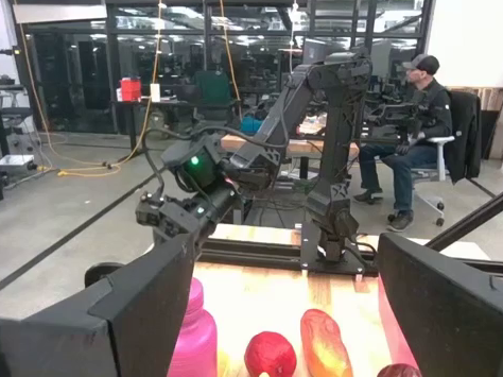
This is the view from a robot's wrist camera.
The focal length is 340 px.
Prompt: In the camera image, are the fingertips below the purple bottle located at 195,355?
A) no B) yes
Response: A) no

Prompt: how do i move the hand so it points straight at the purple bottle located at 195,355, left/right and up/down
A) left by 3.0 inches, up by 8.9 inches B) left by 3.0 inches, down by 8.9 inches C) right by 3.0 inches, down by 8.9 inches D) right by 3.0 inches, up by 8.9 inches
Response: B) left by 3.0 inches, down by 8.9 inches

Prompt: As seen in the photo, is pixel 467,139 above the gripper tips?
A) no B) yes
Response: B) yes

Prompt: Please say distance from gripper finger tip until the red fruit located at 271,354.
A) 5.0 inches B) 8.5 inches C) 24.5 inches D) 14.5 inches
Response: D) 14.5 inches

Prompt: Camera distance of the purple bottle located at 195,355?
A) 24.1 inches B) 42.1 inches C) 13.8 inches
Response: C) 13.8 inches

